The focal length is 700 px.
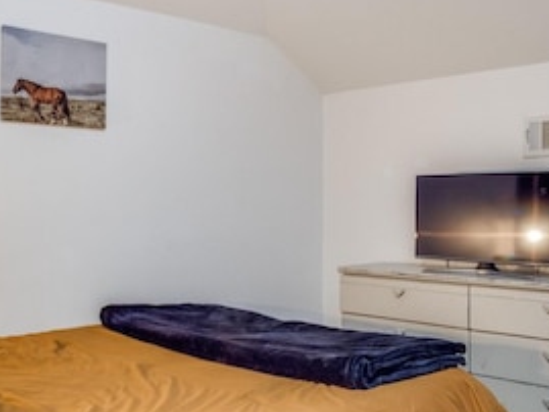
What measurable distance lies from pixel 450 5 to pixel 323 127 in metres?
1.39

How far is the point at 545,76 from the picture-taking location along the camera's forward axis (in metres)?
3.75

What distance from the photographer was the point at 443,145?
4.15 m

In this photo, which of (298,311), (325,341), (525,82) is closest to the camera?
(325,341)

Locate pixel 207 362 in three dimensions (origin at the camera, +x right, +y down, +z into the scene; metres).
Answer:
(-0.25, 0.57, 2.55)

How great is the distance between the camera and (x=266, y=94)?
4.37 m

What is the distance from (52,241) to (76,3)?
3.94ft

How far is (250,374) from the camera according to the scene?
2.33m

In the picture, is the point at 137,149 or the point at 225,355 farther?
the point at 137,149

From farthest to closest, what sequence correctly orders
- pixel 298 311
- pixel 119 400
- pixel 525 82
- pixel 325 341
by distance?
pixel 298 311 → pixel 525 82 → pixel 325 341 → pixel 119 400

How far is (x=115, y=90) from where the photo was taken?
3639 mm

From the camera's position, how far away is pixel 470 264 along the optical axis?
160 inches

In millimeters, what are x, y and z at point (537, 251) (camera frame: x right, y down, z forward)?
(1320, 233, 3558)

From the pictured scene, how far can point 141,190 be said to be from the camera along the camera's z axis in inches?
147

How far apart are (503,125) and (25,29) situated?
254 centimetres

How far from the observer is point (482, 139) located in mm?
3987

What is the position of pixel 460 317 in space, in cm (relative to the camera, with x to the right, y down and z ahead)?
(94, 56, 356)

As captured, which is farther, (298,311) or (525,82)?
(298,311)

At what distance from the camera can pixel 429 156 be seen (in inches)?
166

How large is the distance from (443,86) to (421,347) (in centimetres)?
219

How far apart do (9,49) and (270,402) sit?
220 cm

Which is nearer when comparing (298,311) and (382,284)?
(382,284)

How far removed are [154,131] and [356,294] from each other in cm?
146
